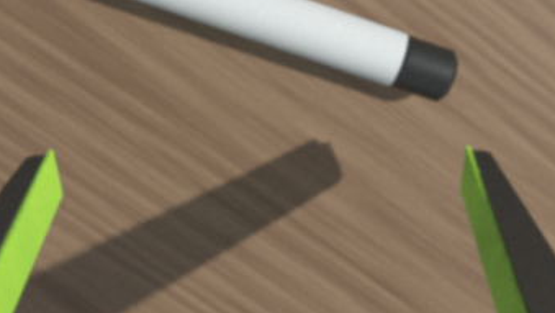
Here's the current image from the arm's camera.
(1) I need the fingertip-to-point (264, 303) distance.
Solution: The gap from the gripper tips to point (264, 303) is around 41 millimetres.
